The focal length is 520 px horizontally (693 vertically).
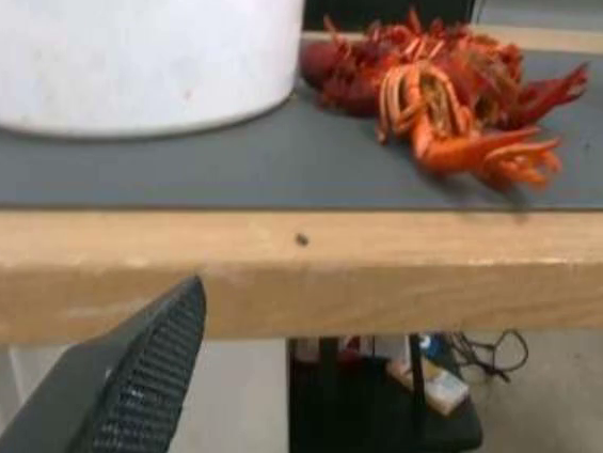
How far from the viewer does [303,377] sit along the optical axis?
124.4cm

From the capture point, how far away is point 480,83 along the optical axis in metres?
0.26

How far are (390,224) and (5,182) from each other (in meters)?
0.15

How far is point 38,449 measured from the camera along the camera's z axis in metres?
0.07

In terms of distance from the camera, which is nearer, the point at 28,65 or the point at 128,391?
the point at 128,391

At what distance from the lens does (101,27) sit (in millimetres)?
238

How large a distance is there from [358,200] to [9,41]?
163 mm

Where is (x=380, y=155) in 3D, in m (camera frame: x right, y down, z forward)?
(0.039, -0.026, 0.249)

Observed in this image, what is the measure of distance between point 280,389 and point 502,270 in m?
0.84

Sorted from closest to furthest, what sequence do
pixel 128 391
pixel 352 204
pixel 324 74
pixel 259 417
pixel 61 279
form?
pixel 128 391
pixel 61 279
pixel 352 204
pixel 324 74
pixel 259 417

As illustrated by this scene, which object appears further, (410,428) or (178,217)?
(410,428)

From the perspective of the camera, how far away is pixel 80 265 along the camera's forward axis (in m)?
0.17

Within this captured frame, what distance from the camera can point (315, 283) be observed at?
0.17 m

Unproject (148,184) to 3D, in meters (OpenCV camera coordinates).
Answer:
(-0.060, -0.013, 0.218)

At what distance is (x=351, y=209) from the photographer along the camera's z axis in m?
0.20

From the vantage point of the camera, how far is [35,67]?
0.809 ft

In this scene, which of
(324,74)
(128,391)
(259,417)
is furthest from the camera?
(259,417)

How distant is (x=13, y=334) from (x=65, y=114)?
0.10m

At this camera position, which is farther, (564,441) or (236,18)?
(564,441)

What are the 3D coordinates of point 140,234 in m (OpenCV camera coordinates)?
(-0.054, 0.002, 0.184)

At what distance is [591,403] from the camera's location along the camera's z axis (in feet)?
4.19

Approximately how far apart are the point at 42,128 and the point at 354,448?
946mm

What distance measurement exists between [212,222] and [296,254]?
0.04 meters
